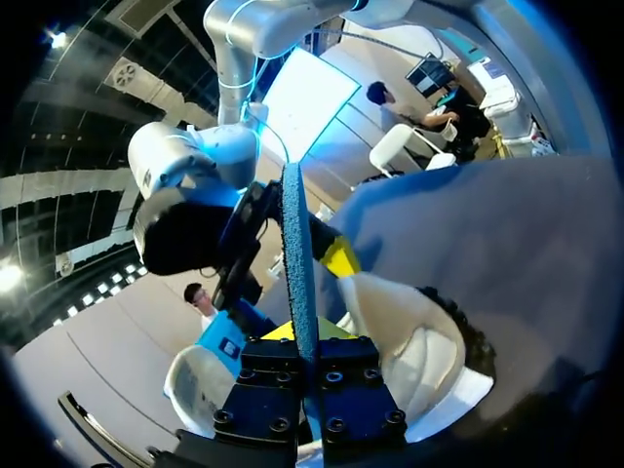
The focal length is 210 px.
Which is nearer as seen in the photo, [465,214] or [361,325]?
[361,325]

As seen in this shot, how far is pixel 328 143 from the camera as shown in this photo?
194.8 cm

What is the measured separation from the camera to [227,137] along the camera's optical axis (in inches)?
10.63

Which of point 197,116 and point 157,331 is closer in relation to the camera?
point 157,331

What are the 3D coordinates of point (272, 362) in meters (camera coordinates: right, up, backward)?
(-0.013, -0.043, -0.062)

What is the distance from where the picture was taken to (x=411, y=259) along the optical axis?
25.7 cm

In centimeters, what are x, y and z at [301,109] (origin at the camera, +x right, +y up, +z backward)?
(-7.6, 112.9, -155.2)

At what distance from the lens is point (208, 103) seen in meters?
3.516

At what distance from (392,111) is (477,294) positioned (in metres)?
1.872

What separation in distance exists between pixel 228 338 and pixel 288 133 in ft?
5.869

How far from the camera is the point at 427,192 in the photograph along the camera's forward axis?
1.094 ft

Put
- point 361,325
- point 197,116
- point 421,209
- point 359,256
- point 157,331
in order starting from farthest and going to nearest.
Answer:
1. point 197,116
2. point 157,331
3. point 359,256
4. point 421,209
5. point 361,325

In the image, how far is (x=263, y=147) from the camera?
2.139 meters

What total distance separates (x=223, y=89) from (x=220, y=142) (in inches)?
10.76

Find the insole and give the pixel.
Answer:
(297, 253)

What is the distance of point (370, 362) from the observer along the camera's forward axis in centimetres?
7.0

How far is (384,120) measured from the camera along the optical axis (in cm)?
156.1

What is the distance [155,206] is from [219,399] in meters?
0.148
